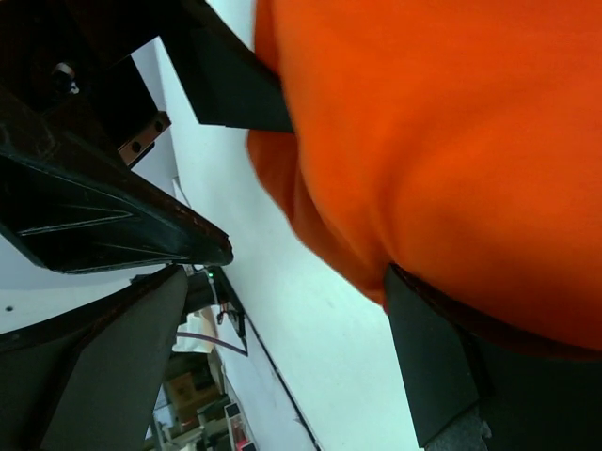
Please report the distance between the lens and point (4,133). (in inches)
4.3 in.
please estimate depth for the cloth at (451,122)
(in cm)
11.0 cm.
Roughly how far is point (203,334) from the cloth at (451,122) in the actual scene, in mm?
870 mm.
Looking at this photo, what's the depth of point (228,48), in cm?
17.2 cm.
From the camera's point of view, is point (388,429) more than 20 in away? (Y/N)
N.
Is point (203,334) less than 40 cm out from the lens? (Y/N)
N.
